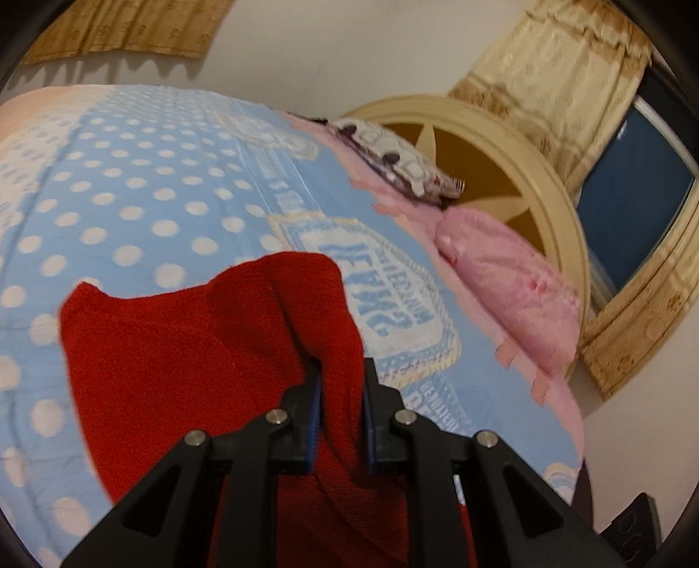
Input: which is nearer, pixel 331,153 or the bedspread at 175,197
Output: The bedspread at 175,197.
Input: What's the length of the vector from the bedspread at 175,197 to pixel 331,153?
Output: 63.1 cm.
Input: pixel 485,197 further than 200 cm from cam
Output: No.
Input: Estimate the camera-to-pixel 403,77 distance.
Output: 111.5 cm.
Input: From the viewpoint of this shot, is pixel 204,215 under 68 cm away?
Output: Yes.
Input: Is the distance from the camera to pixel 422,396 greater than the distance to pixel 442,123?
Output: No.
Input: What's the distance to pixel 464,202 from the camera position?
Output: 102.4 cm.
